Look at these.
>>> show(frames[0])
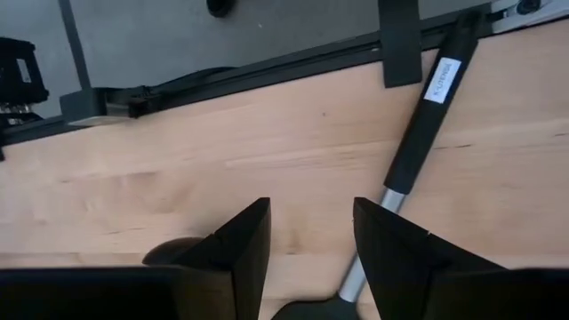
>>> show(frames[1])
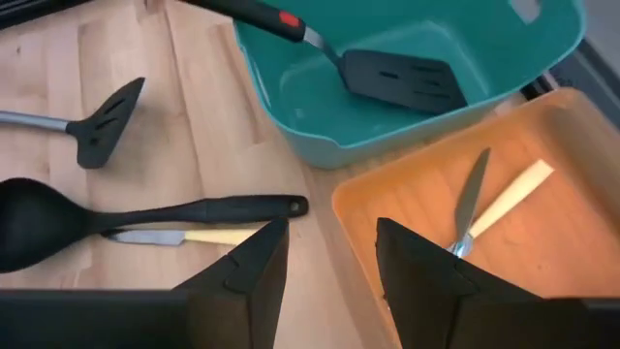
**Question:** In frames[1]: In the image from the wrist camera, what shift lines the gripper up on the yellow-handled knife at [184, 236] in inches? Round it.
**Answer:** Left: 6 in; down: 5 in.

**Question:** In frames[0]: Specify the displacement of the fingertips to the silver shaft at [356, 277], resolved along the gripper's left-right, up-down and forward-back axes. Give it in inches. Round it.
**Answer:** Right: 2 in; down: 5 in; forward: 4 in.

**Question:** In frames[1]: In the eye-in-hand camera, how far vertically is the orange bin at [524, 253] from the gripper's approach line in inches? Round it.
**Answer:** Down: 5 in.

